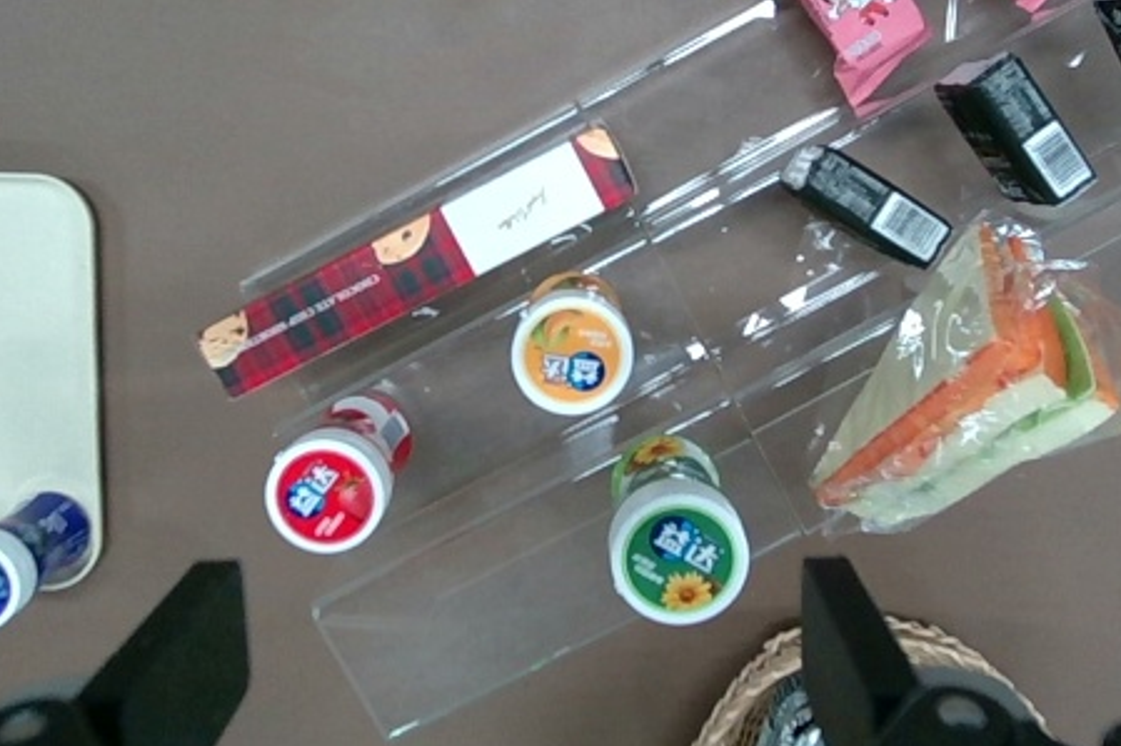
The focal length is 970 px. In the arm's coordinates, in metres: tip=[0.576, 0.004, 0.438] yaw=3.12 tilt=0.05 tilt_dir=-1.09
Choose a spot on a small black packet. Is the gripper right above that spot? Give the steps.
Small black packet: at (822, 175)
Where the gripper would land: (589, 304)
Error right in the image ≈ 0.110 m
Error up in the image ≈ 0.055 m
Image right, in the arm's axes = (cos(yaw), sin(yaw)) = (cos(3.12), sin(3.12)) = (-1.000, 0.022)
Image up, in the arm's axes = (-sin(yaw), cos(yaw)) = (-0.022, -1.000)
Move = error right × image right + error up × image up = 0.110 × (-1.000, 0.022) + 0.055 × (-0.022, -1.000) = (-0.111, -0.053) m
Goal = tip + move = (0.576, 0.004) + (-0.111, -0.053) = (0.465, -0.049) m
Distance to move = √((-0.111)² + (-0.053)²) = 0.123 m
Lined up (within 0.02 m)? 0.123 ≥ 0.02, so no
